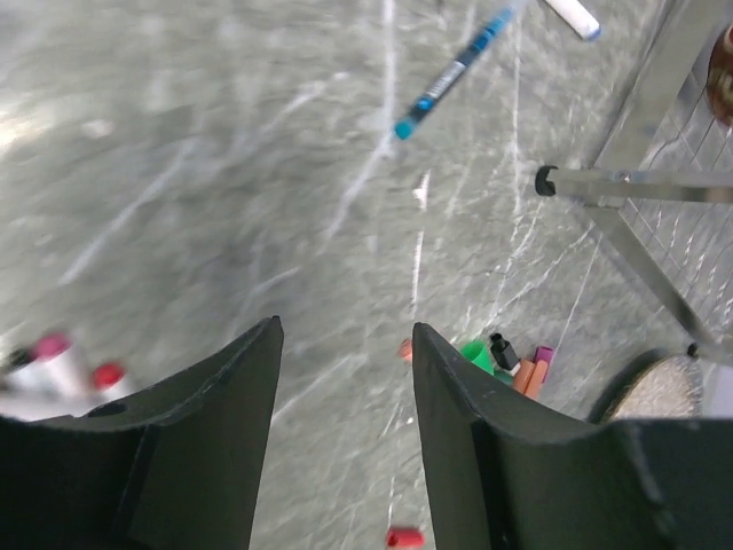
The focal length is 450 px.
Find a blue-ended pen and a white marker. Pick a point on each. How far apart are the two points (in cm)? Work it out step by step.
Blue-ended pen: pixel (485, 37), depth ≈ 27.8 cm
White marker: pixel (62, 361), depth ≈ 18.7 cm
Offset in the image plane ≈ 27.5 cm
Depth offset = 27.8 - 18.7 = 9.1 cm
Total distance = √(offset in the image plane² + depth offset²) = √(27.5² + 9.1²) = 29.0 cm
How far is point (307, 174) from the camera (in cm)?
24.0
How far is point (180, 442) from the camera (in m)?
0.070
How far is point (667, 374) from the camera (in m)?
0.519
